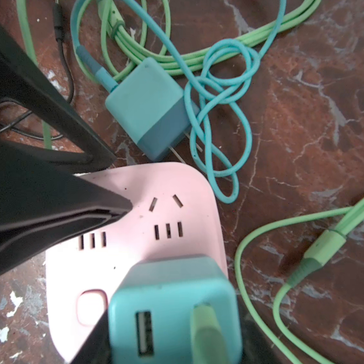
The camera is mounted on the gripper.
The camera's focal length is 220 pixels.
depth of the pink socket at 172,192 Approx. 119 mm
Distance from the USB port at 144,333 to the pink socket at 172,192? Approx. 65 mm
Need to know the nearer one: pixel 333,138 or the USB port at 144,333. The USB port at 144,333
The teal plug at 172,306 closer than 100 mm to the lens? Yes
